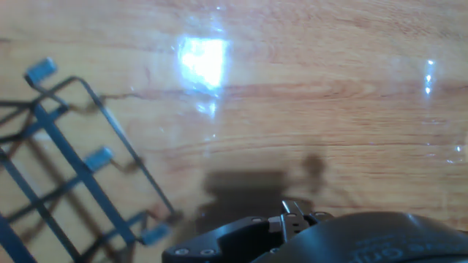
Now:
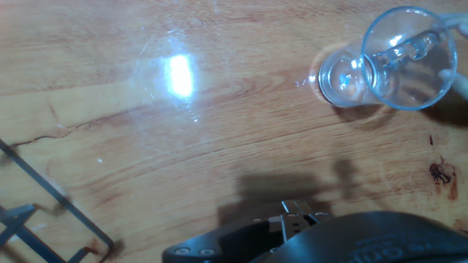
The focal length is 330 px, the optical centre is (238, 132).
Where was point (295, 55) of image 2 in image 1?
[390, 68]
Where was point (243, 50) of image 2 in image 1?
[341, 52]
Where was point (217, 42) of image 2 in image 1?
[319, 39]
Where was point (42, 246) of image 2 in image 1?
[107, 201]
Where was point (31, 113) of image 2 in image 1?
[126, 69]
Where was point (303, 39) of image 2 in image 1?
[401, 54]
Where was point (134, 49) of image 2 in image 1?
[238, 28]
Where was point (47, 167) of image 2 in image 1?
[130, 125]
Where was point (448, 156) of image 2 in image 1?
out of view
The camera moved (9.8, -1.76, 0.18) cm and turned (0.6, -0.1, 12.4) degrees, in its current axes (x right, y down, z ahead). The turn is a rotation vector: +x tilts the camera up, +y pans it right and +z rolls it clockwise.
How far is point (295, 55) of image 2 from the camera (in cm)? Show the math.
Match in image 1: (390, 68)
Lens distortion: small
Corrected for the turn = (390, 68) rotated by (-0.6, 0.1, -12.4) degrees = (373, 40)
Parallax in x = 373 - 295 = 78 px
Pixels from centre = 373 - 238 = 135 px
Depth = (focal length * move right - pixels from centre * move ahead) / parallax = (330 * 9.8 - 135 * 0.18) / 78 = (3234 - 24.3) / 78 = 3209.7 / 78 = 41.1 cm
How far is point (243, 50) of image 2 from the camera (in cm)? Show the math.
Match in image 1: (341, 52)
Lens distortion: small
Corrected for the turn = (341, 52) rotated by (-0.6, 0.1, -12.4) degrees = (322, 35)
Parallax in x = 322 - 243 = 79 px
Pixels from centre = 322 - 238 = 84 px
Depth = (focal length * move right - pixels from centre * move ahead) / parallax = (330 * 9.8 - 84 * 0.18) / 79 = (3234 - 15.12) / 79 = 3218.88 / 79 = 40.7 cm
